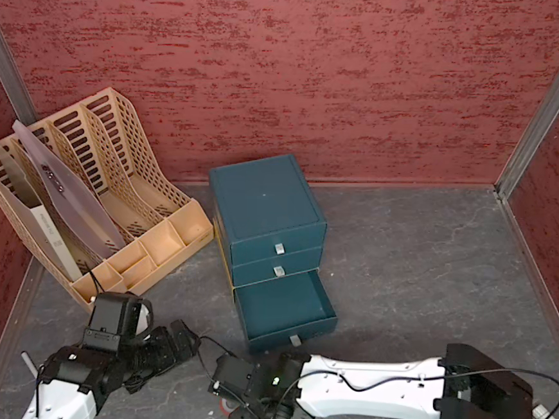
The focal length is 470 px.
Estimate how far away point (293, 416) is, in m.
0.60
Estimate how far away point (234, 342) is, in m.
0.97
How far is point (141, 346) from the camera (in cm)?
70.7
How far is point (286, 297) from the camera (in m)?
1.00
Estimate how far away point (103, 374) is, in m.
0.57
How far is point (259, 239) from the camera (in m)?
0.84
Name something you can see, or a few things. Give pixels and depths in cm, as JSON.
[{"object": "grey translucent folder", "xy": [101, 233], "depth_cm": 113.2}, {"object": "white beige paper folder", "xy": [56, 236], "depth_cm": 83.1}]
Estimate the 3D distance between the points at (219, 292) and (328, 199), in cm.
39.3
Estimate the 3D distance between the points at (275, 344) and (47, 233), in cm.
46.6
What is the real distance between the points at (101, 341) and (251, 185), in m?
0.43
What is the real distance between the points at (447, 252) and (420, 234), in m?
0.08
